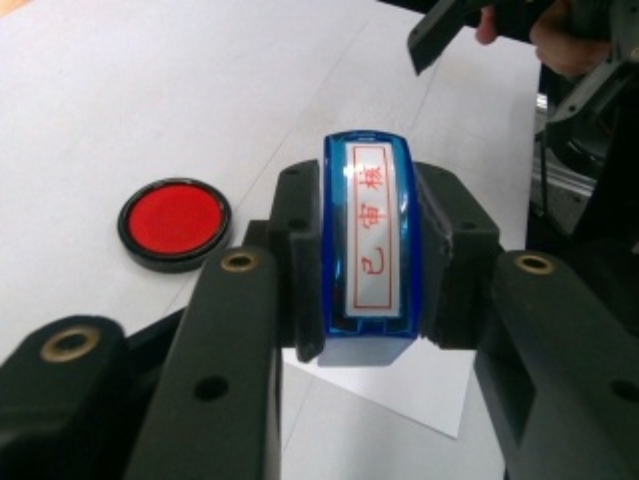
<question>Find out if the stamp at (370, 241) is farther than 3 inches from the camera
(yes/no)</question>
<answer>yes</answer>
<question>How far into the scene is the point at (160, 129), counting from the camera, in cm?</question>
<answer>34.1</answer>
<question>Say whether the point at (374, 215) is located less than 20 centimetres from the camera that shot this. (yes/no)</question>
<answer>yes</answer>
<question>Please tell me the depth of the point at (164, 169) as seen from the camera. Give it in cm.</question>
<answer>31.6</answer>
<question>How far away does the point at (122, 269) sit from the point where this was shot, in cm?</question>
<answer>26.4</answer>
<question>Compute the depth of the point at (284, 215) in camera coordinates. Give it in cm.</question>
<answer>9.2</answer>
